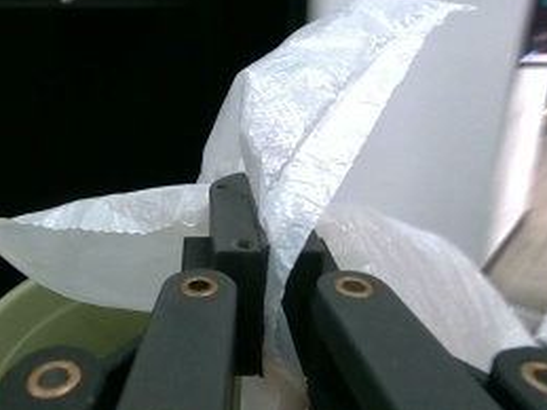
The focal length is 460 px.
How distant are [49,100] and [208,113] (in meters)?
0.601

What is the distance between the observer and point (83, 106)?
1.285 meters

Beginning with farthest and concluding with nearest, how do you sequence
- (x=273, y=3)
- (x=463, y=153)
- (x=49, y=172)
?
1. (x=463, y=153)
2. (x=273, y=3)
3. (x=49, y=172)

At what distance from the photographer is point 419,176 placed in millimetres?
1842

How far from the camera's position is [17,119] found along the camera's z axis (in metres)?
1.145

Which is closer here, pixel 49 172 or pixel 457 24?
pixel 49 172

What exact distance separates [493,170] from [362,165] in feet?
1.530

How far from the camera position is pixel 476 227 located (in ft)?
5.911

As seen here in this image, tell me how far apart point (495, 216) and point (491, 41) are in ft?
2.112

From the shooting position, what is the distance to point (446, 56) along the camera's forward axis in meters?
1.659

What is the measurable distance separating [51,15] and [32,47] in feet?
0.338

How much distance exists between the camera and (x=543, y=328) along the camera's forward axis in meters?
1.581

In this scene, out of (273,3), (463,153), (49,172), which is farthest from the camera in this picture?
(463,153)

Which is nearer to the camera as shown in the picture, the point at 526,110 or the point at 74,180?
the point at 74,180

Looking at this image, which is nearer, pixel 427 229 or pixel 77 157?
pixel 77 157

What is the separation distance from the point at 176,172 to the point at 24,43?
66.1cm

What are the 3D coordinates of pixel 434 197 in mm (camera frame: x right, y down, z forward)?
(595, -30, 1836)

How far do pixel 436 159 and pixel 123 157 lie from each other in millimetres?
1133

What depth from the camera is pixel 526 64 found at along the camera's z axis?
5.295ft

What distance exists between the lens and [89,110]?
1303 mm

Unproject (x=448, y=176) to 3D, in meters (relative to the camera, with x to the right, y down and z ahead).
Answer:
(0.632, -0.107, 1.787)

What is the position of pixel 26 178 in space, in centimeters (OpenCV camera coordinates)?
(-69.0, -7.2, 119.8)

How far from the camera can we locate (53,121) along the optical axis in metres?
1.226
